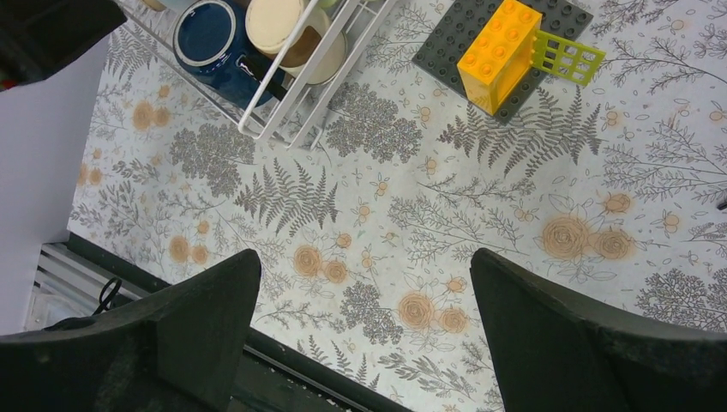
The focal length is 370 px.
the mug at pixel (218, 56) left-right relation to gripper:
left
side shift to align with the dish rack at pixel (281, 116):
left 0.08 meters
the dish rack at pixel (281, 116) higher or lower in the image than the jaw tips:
higher
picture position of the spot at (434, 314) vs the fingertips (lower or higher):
lower
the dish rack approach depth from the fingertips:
0.22 meters
